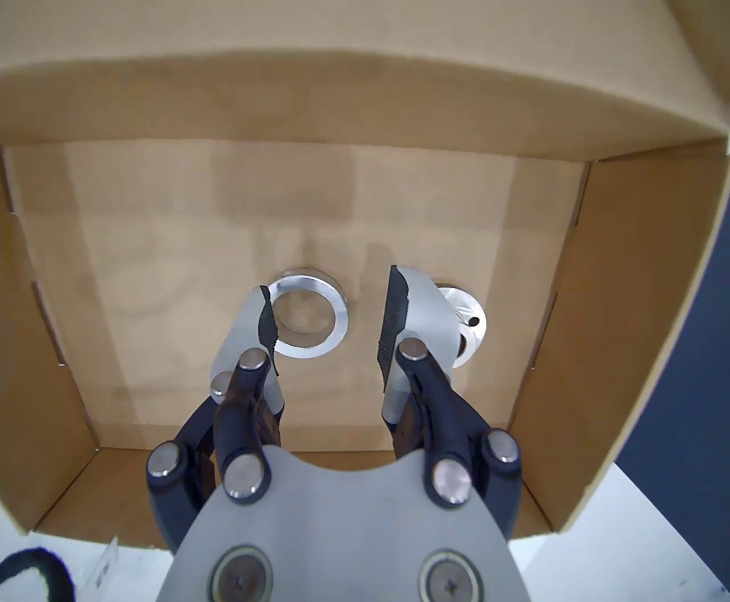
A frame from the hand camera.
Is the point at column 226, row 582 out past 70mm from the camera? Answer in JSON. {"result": false}
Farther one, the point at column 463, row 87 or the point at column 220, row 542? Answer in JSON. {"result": "point at column 463, row 87"}
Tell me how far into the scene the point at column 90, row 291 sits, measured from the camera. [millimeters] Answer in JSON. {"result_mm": 149}
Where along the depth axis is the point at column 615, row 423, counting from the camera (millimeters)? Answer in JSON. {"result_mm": 122}
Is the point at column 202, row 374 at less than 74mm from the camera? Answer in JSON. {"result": false}
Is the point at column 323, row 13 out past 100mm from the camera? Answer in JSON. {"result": false}
